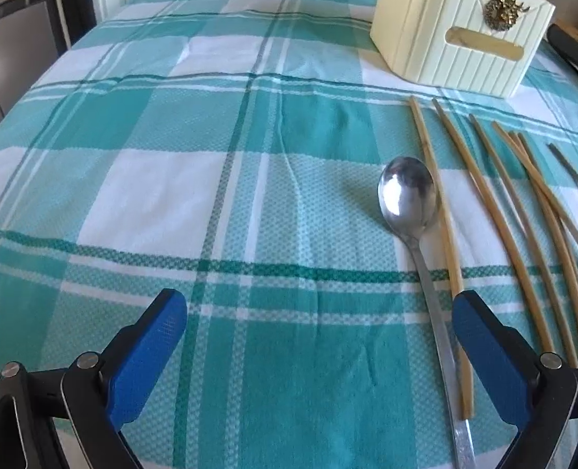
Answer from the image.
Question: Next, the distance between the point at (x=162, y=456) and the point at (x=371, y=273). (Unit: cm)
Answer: 12.9 cm or so.

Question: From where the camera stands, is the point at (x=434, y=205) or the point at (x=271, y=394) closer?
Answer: Going with the point at (x=271, y=394).

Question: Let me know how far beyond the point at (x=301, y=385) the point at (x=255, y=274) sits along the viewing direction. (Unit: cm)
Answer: Close to 2.7 cm.

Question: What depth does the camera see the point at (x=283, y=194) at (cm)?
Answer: Looks like 17.6 cm.

